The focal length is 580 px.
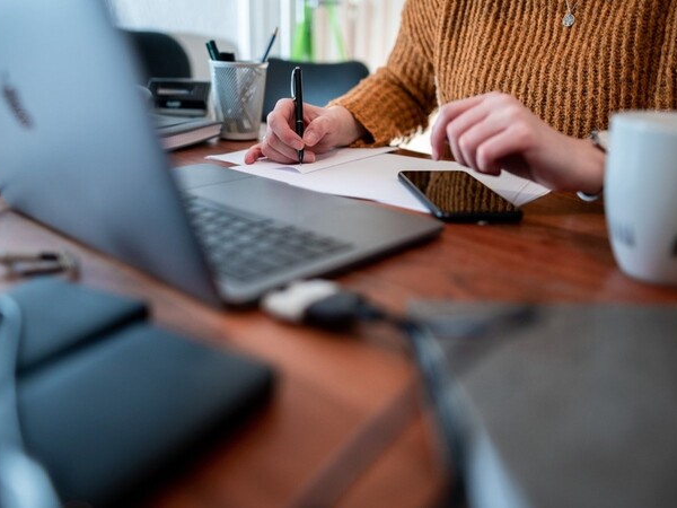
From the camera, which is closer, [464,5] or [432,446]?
[432,446]

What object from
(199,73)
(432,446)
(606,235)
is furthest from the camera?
(199,73)

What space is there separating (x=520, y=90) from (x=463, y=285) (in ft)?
2.10

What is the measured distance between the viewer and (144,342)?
0.30 m

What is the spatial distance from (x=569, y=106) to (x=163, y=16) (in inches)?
65.7

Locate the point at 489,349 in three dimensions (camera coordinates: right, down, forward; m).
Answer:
(0.08, 0.05, 0.31)

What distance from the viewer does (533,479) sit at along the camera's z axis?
220mm

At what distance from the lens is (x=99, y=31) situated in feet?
0.92

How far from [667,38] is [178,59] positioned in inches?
55.4

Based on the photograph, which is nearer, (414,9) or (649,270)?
(649,270)

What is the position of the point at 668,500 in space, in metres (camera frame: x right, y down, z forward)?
(0.12, 0.09, 0.22)

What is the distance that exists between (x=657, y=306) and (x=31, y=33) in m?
0.44

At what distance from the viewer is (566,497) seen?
0.70 feet

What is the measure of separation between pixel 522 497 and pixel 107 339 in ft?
0.72

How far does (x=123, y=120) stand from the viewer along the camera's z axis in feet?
0.96

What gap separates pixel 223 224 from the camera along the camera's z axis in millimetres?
488

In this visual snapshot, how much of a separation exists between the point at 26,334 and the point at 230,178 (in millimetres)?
391

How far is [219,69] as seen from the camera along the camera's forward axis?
979 mm

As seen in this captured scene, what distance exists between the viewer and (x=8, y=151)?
19.0 inches

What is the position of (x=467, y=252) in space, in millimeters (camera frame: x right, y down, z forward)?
(109, -1, 497)

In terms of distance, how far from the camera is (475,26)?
3.32 feet

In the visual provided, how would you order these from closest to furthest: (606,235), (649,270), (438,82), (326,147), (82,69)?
1. (82,69)
2. (649,270)
3. (606,235)
4. (326,147)
5. (438,82)

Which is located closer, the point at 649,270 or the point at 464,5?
the point at 649,270
